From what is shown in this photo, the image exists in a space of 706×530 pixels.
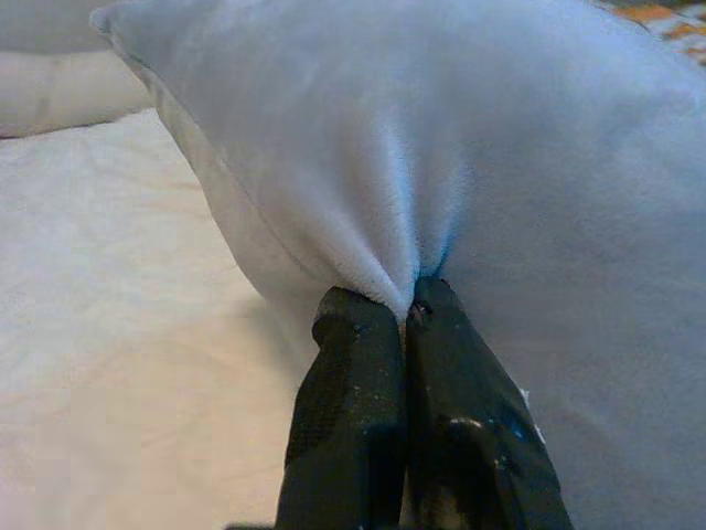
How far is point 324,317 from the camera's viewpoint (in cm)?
8.3

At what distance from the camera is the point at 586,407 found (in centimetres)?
8.9

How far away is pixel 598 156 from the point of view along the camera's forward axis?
0.097 metres

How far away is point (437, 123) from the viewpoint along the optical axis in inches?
3.84

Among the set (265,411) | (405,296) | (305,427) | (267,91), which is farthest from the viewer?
(265,411)

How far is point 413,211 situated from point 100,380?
397mm

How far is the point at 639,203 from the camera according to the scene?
0.095m

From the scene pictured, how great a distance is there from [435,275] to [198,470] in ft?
0.966

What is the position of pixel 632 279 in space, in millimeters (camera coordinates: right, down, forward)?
(57, 2, 94)

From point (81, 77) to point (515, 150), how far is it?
1045 mm

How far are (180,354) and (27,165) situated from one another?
0.631 metres

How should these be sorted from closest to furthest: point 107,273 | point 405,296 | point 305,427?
point 305,427
point 405,296
point 107,273

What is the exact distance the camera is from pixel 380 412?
60mm

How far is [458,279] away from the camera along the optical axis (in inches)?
3.92

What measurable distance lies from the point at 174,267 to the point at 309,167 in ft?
1.491

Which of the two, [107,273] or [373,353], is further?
[107,273]

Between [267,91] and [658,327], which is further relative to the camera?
[267,91]

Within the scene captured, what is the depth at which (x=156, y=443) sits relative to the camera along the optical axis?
1.122ft

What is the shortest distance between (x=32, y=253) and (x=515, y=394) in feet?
2.172

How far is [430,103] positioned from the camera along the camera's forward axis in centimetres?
9.8

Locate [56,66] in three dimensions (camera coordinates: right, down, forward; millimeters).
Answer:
(-586, -399, 897)

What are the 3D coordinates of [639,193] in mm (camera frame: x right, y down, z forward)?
(60, -16, 95)

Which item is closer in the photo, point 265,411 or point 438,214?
point 438,214
